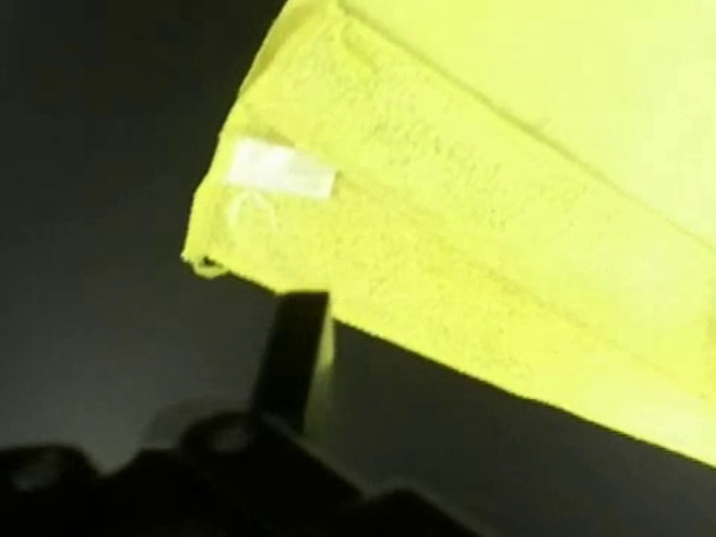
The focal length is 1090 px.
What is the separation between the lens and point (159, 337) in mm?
421

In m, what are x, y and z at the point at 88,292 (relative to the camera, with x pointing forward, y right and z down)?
(0.412, -0.099, 0.008)

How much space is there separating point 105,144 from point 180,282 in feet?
0.192

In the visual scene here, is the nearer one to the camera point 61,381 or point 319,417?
point 319,417

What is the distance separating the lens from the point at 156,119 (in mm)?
389

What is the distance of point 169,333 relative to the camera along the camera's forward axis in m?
0.420

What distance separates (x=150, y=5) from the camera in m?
0.375

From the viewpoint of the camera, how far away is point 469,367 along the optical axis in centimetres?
42.7

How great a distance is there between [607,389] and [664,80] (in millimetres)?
126

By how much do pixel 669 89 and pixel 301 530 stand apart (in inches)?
13.28

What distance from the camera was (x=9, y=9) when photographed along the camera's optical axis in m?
0.373

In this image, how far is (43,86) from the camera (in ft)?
1.255

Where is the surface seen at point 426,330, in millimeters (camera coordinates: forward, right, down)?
(420, 26, 23)

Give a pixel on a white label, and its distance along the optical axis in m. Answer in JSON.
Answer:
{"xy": [279, 168], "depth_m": 0.392}

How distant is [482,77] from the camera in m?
0.391

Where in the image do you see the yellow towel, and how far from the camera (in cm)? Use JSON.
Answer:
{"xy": [654, 83], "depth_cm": 39.6}

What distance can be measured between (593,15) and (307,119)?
111 millimetres

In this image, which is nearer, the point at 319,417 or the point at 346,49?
the point at 319,417
